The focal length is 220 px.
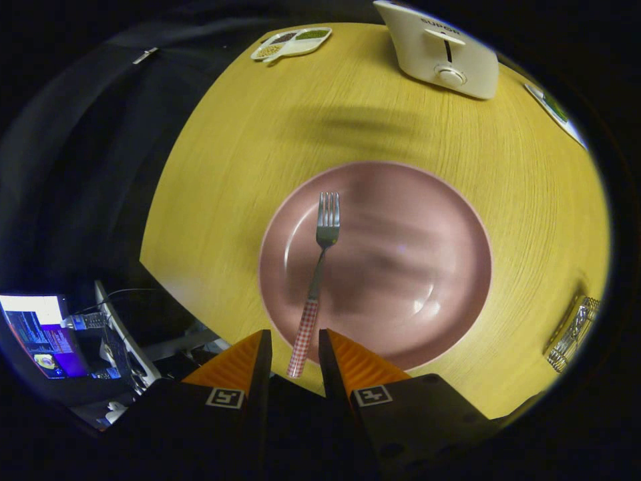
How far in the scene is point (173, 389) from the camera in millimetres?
51

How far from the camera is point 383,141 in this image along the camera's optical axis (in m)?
0.202

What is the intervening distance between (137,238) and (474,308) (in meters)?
1.034

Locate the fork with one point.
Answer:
(320, 267)

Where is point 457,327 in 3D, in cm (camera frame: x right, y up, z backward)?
(12.3, -8.4, -15.0)

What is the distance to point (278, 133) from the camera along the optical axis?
0.815 ft

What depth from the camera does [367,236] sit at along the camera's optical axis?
19.7 cm

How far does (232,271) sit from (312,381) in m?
0.189

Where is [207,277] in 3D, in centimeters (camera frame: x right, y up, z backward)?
(-15.3, -5.8, -26.8)

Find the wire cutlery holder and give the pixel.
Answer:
(573, 334)

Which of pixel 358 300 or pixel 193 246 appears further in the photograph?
pixel 193 246

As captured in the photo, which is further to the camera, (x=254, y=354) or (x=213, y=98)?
(x=213, y=98)

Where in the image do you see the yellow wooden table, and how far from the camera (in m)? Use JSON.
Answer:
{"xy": [236, 167], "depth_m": 0.266}

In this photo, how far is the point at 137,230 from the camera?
66.0cm

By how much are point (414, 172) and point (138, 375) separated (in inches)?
34.13

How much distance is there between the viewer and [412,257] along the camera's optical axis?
182 mm

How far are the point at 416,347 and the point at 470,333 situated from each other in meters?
0.060

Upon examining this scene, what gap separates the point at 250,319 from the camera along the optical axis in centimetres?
24.1

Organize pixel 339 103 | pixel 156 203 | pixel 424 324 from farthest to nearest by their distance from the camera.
pixel 156 203 → pixel 339 103 → pixel 424 324

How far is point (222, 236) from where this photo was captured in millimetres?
264
